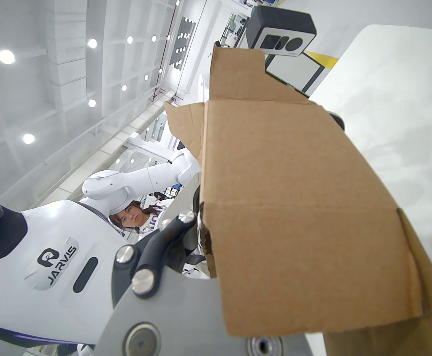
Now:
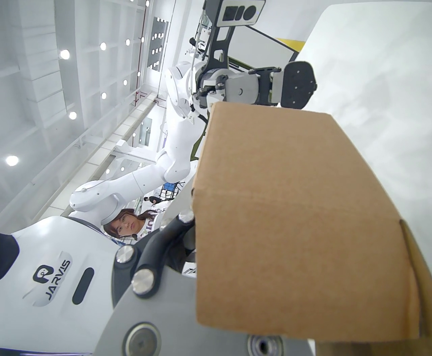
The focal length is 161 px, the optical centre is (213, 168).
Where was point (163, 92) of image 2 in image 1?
[181, 91]
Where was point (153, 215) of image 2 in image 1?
[158, 211]
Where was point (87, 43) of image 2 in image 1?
[115, 35]
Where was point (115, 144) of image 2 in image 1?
[128, 136]
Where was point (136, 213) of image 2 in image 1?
[141, 206]
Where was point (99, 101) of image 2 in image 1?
[119, 92]
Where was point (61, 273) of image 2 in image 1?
[66, 259]
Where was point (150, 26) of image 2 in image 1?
[177, 26]
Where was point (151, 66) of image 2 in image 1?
[173, 64]
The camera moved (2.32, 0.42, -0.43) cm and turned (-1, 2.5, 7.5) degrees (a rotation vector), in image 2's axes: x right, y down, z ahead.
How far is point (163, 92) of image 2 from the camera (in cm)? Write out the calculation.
Same point in image 1: (181, 91)
Lens distortion: small
With the camera's turn undone = (181, 91) rotated by (1, -2.5, -7.5) degrees = (163, 92)
Parallax in x = 163 − 163 = 0 px, too small to triangulate
Depth ≈ 657.0 cm
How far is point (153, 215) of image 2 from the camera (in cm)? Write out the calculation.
Same point in image 1: (158, 211)
Lens distortion: small
With the camera's turn undone = (158, 211) rotated by (1, -2.5, -7.5) degrees = (156, 216)
Parallax in x = 156 − 153 = 3 px, too small to triangulate
Depth ≈ 107.9 cm
